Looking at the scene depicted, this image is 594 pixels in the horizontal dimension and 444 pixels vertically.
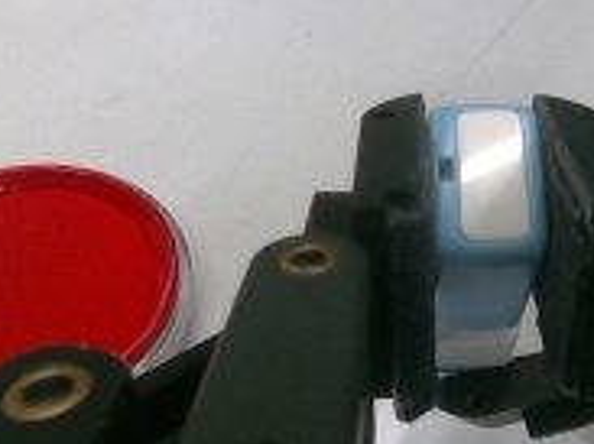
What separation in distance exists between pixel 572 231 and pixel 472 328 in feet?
0.11

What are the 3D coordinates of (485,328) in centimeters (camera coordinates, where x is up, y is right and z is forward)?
(-1.7, 3.0, 11.0)

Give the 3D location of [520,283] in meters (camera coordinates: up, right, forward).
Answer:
(-0.009, 0.033, 0.099)

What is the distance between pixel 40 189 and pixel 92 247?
0.03m

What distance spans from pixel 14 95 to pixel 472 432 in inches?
7.27

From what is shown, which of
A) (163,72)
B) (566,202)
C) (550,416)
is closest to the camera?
(566,202)

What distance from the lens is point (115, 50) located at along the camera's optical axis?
10.72 inches

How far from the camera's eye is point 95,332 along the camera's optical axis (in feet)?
0.62

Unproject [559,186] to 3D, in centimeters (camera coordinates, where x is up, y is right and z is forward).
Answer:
(0.5, 3.5, 9.1)

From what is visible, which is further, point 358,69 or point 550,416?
point 358,69

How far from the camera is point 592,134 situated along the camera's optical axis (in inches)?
3.76

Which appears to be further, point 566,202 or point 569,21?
point 569,21

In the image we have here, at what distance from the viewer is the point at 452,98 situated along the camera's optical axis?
273 millimetres

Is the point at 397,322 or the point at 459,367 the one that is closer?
the point at 397,322

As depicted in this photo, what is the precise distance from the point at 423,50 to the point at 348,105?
0.05 m

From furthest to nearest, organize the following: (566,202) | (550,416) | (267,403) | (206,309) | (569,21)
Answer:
(569,21)
(206,309)
(550,416)
(566,202)
(267,403)

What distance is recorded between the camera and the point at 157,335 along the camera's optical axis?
0.19m

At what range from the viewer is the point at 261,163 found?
9.68 inches

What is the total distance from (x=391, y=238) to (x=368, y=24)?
9.01 inches

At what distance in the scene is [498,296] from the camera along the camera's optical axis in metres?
0.10

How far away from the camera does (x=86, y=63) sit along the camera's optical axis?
0.27m

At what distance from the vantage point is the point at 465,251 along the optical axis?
0.10 metres

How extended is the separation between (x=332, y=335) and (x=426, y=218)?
0.96 inches
